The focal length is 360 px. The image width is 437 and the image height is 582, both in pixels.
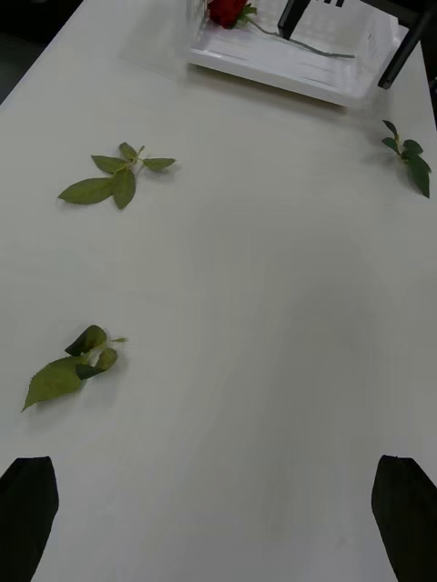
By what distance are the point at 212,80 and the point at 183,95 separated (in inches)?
2.95

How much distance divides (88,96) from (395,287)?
0.553m

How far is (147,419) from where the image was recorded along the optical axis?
0.361 meters

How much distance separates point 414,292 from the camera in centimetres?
49.2

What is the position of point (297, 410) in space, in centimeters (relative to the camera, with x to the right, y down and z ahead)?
(8.8, 13.1, 39.0)

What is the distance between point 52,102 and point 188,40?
262 millimetres

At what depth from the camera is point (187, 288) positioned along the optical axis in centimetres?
43.7

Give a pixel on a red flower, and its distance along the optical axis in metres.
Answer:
(226, 10), 0.687 metres

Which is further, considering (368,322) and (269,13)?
(269,13)

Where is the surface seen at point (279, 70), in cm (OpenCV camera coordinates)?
(12.2, -42.8, 68.4)

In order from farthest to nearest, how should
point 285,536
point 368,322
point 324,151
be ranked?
point 324,151
point 368,322
point 285,536

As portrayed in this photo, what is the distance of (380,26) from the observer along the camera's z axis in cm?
66.0

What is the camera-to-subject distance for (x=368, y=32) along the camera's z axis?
710 millimetres

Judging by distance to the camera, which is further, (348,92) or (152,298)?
(348,92)

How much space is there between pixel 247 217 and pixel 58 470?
374mm

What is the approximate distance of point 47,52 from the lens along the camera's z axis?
1.984 feet

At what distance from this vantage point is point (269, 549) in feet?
1.069

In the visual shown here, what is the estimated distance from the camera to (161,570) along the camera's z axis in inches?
12.05
